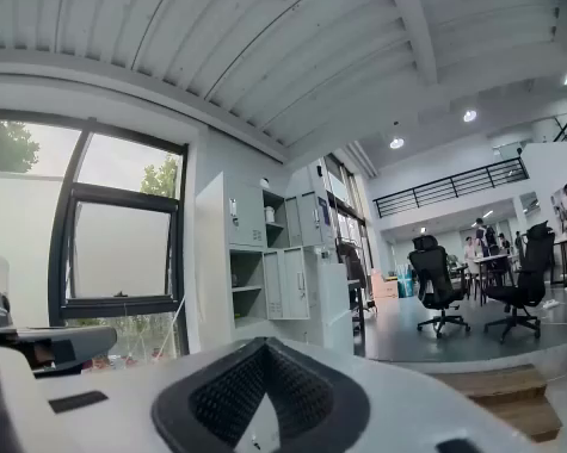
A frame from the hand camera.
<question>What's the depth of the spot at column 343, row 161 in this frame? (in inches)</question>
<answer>Approximately 223.9 inches.</answer>
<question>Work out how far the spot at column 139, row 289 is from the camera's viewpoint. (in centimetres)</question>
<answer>Approximately 113.1 centimetres.</answer>
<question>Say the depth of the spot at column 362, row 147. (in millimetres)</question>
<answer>Approximately 5463 millimetres.</answer>
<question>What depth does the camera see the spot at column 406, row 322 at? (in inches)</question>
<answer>Approximately 90.5 inches.</answer>
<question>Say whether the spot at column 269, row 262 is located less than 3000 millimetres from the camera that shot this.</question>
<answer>Yes.</answer>
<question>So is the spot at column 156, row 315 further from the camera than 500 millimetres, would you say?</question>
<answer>Yes.</answer>
